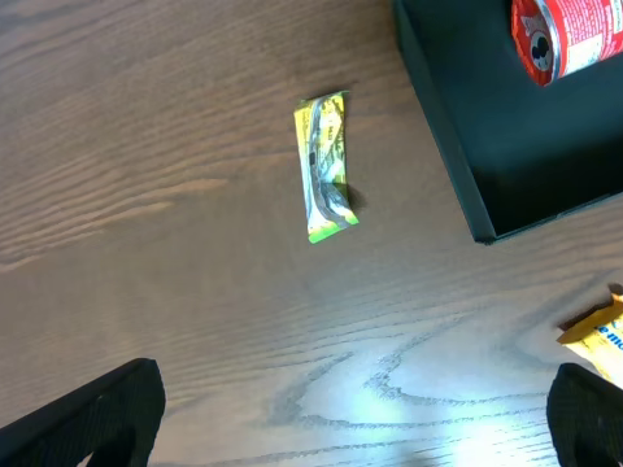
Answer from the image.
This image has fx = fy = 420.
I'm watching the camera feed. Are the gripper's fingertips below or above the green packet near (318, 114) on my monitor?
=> below
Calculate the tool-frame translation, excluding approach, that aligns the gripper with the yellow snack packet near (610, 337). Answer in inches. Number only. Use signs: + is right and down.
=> (7.6, 5.3)
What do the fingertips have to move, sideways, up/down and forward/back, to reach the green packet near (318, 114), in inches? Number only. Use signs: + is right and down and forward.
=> (-1.1, -0.3, 11.0)
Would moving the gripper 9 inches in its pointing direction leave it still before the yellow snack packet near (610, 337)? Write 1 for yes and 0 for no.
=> 0
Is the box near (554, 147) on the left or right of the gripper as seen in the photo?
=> right
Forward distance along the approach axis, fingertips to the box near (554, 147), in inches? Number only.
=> 10.5
